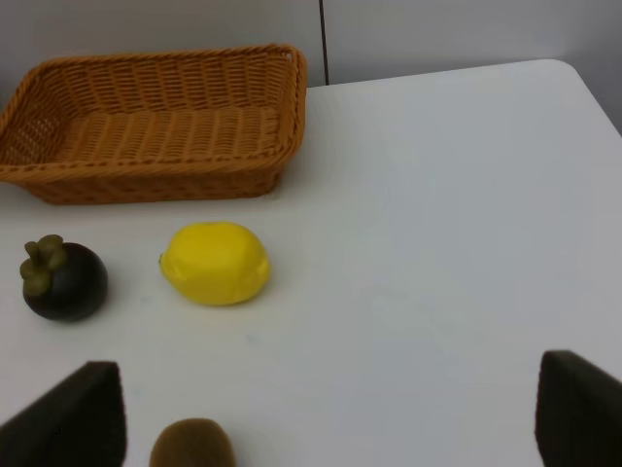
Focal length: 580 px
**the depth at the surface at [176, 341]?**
17.8 inches

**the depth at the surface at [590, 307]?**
17.4 inches

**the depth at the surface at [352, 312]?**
17.9 inches

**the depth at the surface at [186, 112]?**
25.6 inches

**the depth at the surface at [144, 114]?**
25.7 inches

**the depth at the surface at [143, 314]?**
18.6 inches

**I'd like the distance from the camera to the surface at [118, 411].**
4.6 inches

